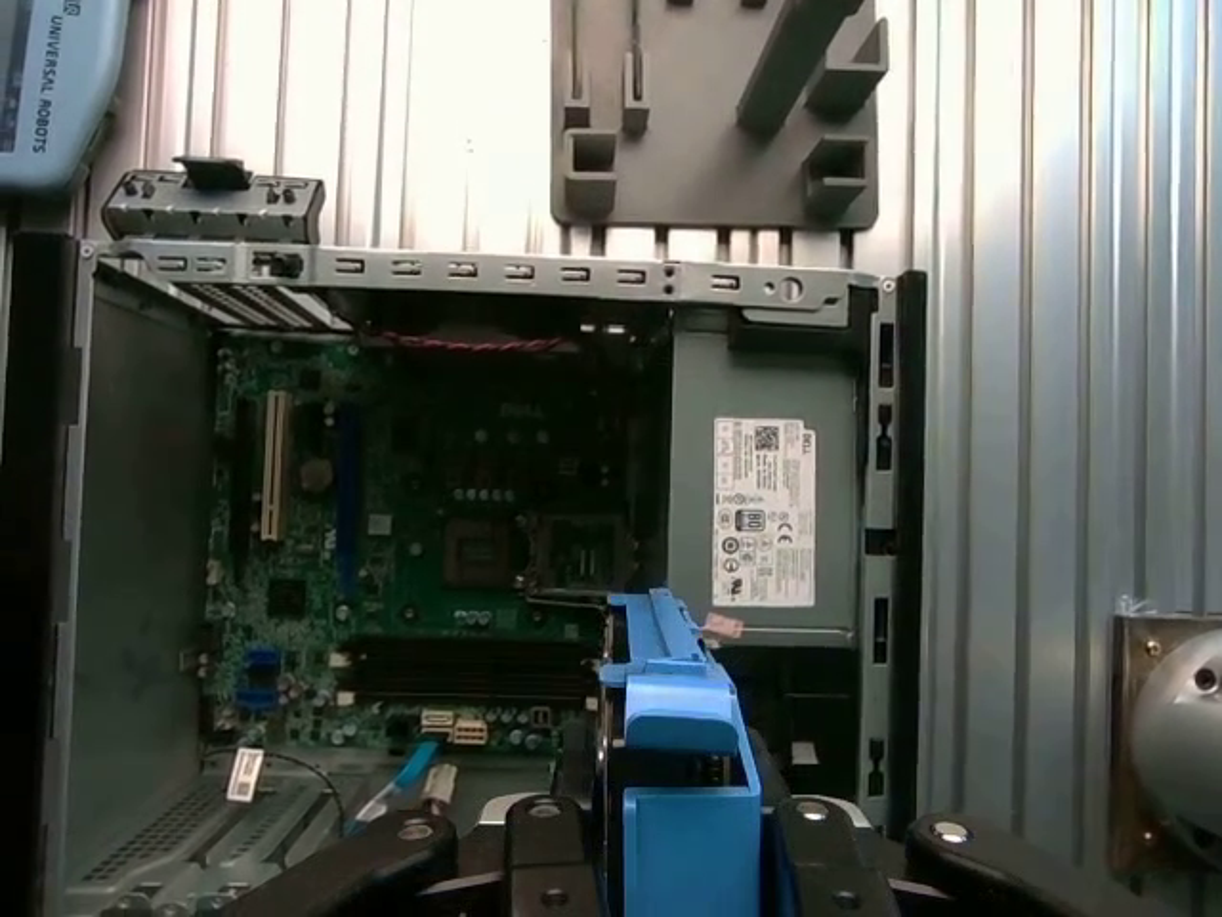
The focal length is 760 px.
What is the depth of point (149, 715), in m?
0.39
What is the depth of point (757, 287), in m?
0.30
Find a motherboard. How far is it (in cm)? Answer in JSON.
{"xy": [426, 533], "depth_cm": 44.2}
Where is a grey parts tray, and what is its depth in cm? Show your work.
Position in the image: (732, 115)
Opposite edges: (552, 114), (875, 114)
Size in pixels = 875 - 552 = 323 px
Actual size: about 20.4 cm
Depth = focal length * actual size / size in pixels = 760 * 20.4 / 323 = 48.0 cm
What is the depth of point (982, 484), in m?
0.47
